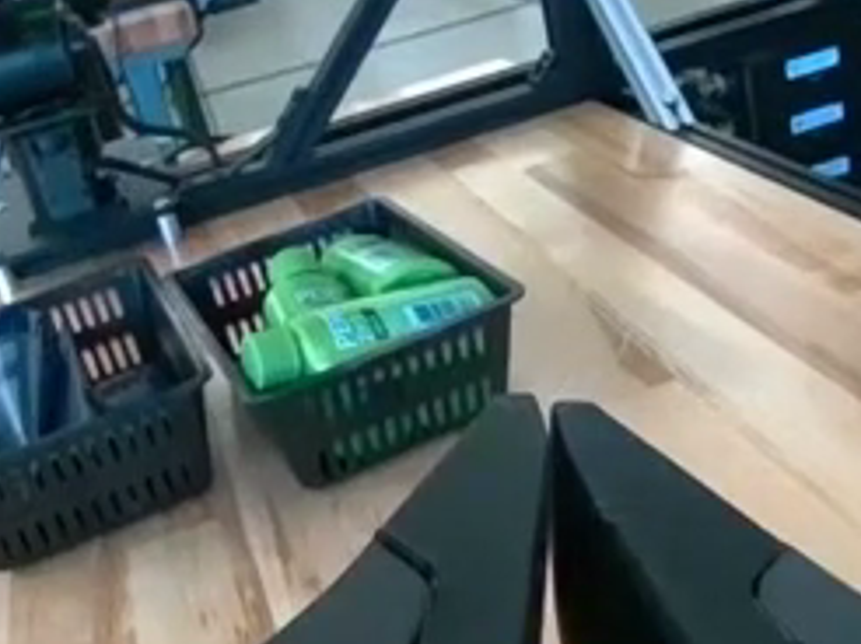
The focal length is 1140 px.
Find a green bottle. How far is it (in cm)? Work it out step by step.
Pixel: (306, 348)
Edges: (242, 367), (486, 290)
Size in pixels = √((486 - 242)² + (367 - 290)²) = 256 px
Real size ≈ 9.8 cm
Depth = focal length · real size / size in pixels = 1140 · 9.8 / 256 = 43.6 cm
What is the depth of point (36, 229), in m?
0.726
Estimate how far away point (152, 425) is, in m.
0.415
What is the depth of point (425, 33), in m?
4.426
